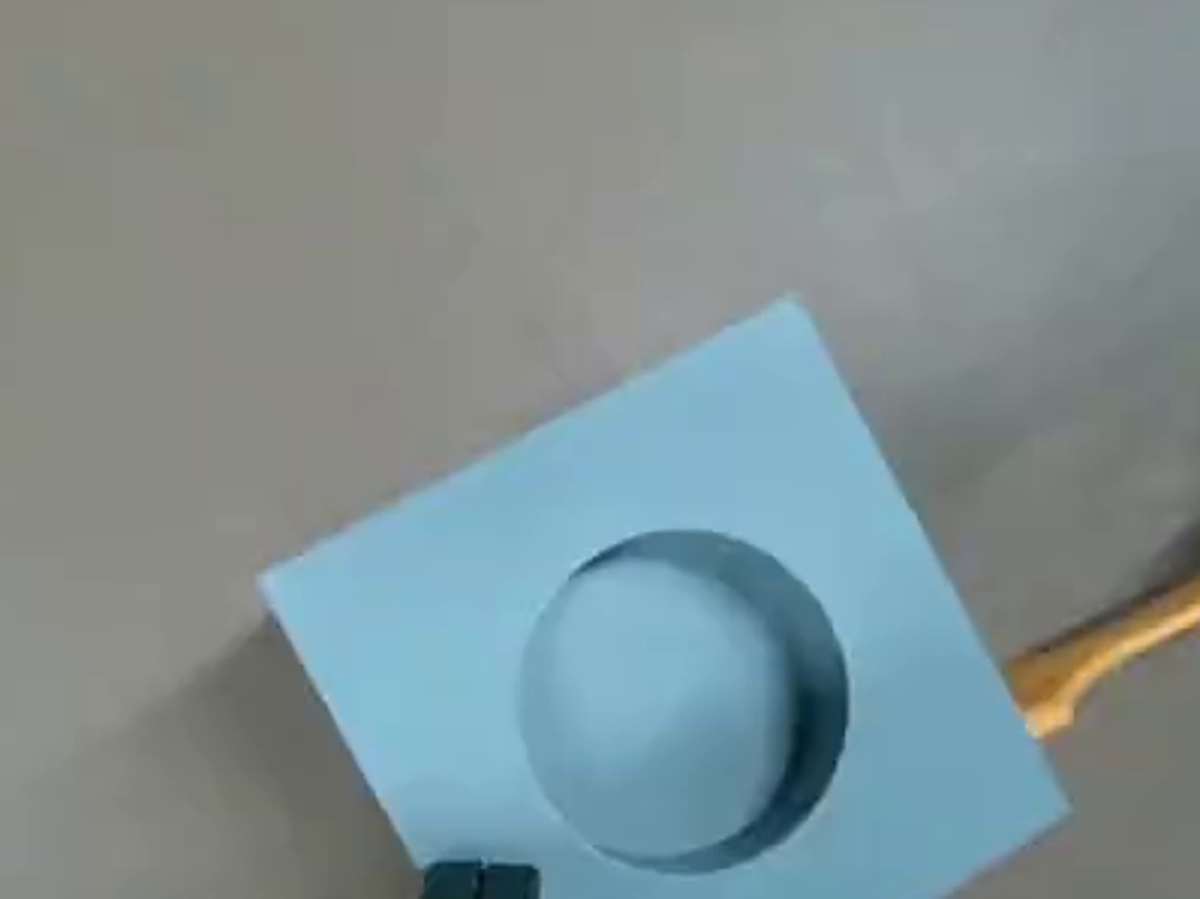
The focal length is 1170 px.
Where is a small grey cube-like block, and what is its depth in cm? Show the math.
Pixel: (729, 470)
Edges: (409, 850), (939, 567)
Size in pixels = √((939 − 409)² + (850 − 567)²) = 601 px
Actual size ≈ 8.9 cm
Depth = focal length × actual size / size in pixels = 1170 × 8.9 / 601 = 17.3 cm
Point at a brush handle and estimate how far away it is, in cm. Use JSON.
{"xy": [1057, 675], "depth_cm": 25.2}
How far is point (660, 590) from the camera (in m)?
0.183
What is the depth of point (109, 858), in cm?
23.1
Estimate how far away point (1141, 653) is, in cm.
26.7
